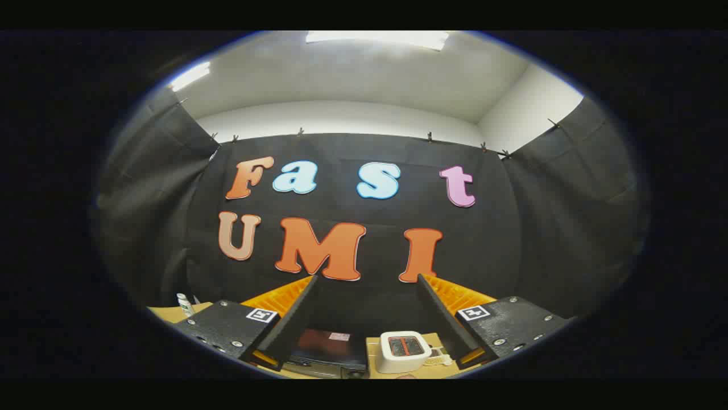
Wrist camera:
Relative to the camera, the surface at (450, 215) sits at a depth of 794 mm.
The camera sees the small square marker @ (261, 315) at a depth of 70 mm.
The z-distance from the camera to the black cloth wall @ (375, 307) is 674 mm.
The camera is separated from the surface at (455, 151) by 917 mm.
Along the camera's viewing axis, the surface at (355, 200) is 803 mm out.
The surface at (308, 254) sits 728 mm from the camera.
